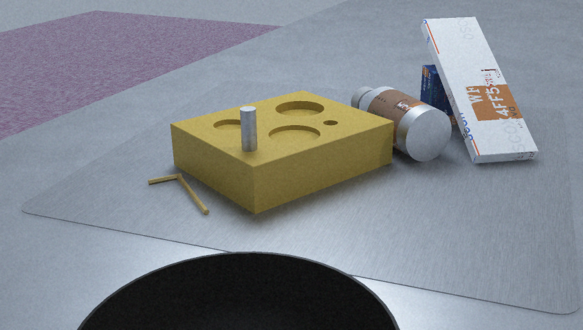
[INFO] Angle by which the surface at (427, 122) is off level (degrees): 90°
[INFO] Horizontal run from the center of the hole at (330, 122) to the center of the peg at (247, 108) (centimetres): 8.7cm
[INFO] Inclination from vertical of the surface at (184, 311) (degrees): 16°
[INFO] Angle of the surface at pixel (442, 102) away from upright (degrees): 0°
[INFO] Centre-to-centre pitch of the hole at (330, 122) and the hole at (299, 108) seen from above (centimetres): 4.8cm
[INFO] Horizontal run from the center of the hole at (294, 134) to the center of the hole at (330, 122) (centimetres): 4.1cm
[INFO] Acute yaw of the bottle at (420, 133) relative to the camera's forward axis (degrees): 24°
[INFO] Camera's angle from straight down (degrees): 66°
